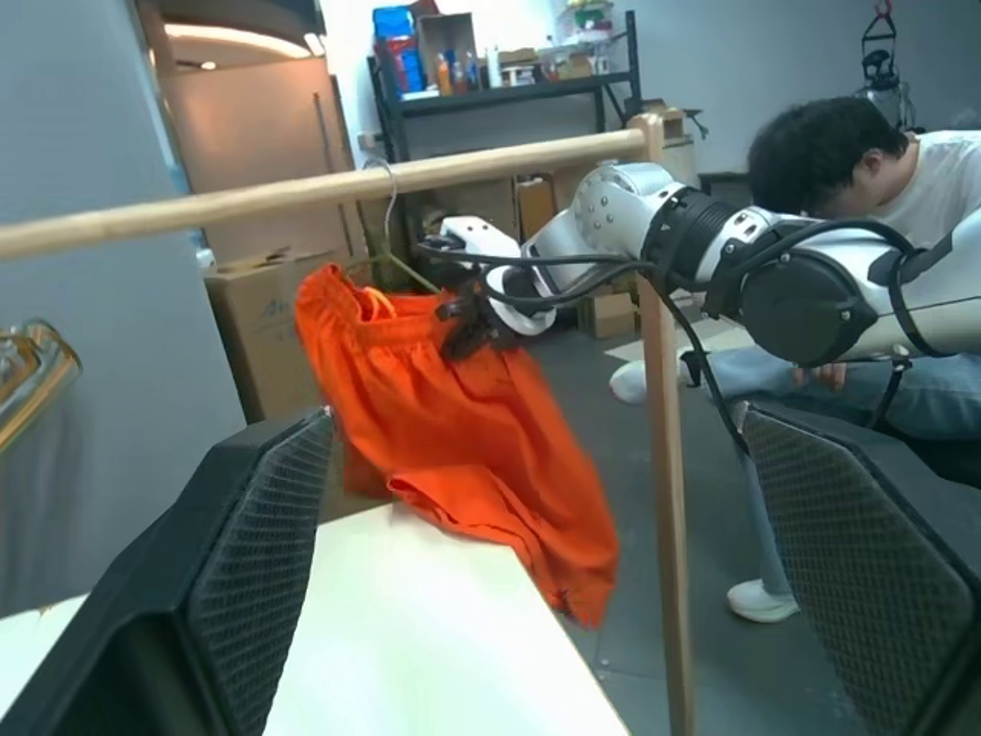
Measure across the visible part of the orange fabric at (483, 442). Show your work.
Real size ≈ 30.3 cm
Opposite edges: (301, 338), (609, 515)
Apparent size = sqrt((609 - 301)^2 + (515 - 338)^2) = 355 px
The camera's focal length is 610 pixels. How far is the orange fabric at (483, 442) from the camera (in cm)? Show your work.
Distance from the camera = focal length * real size / apparent size = 610 * 30.3 / 355 = 52.1 cm
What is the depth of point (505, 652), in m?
0.384
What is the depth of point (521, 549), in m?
0.476
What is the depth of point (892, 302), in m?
0.302
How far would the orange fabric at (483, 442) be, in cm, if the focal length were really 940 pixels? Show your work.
Distance from the camera = focal length * real size / apparent size = 940 * 30.3 / 355 = 80.2 cm
